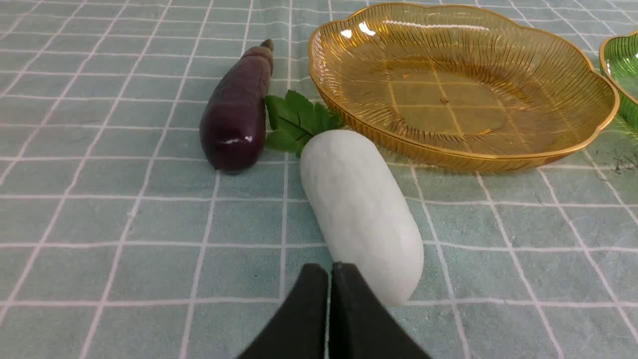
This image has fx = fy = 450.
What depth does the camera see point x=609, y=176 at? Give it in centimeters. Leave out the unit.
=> 34.0
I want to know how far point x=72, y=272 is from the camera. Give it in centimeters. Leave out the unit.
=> 25.6
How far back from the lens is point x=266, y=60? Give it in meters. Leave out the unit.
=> 0.402
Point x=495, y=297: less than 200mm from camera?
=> no
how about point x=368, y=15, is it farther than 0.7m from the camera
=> no
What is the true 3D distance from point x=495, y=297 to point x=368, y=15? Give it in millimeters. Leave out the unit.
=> 306
